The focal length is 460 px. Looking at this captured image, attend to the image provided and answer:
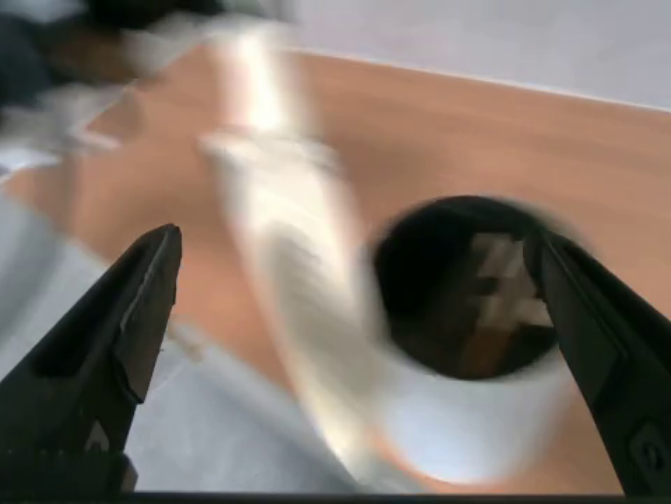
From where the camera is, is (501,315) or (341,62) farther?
(341,62)

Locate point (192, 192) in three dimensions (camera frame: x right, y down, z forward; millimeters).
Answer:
(-246, -101, 769)

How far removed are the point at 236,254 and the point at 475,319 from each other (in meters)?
0.413

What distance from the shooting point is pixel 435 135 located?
734 millimetres

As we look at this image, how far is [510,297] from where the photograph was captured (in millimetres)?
287

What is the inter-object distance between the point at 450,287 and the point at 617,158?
17.98 inches

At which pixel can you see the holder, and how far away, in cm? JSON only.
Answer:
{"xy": [464, 419], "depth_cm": 28.2}

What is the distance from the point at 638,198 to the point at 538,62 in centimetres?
26.5

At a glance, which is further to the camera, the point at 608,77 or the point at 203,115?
the point at 203,115

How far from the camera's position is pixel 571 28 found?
634 millimetres

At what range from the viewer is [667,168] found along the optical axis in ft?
1.911

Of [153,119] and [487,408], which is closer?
[487,408]

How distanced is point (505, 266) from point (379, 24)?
0.648m

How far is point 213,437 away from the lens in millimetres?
1255

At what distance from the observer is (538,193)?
0.604 metres

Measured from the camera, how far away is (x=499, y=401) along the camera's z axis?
26.6cm

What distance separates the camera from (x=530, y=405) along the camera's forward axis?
0.287 metres

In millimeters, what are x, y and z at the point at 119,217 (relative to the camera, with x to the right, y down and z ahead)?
(-373, -59, 769)
